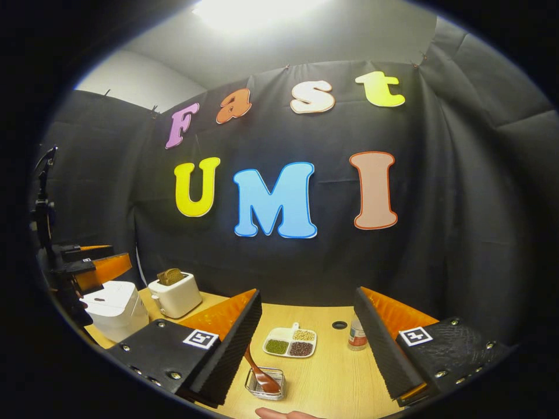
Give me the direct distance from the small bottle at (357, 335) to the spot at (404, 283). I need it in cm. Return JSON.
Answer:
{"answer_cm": 31.9}
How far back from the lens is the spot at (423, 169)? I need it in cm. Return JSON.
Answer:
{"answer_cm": 49.6}
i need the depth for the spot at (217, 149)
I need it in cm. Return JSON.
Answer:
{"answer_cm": 81.0}
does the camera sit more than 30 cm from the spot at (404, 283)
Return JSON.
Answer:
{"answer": true}
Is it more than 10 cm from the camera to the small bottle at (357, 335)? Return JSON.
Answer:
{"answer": true}
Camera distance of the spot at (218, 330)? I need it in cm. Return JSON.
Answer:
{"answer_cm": 8.1}
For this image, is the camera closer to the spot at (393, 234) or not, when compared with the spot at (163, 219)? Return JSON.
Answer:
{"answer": true}
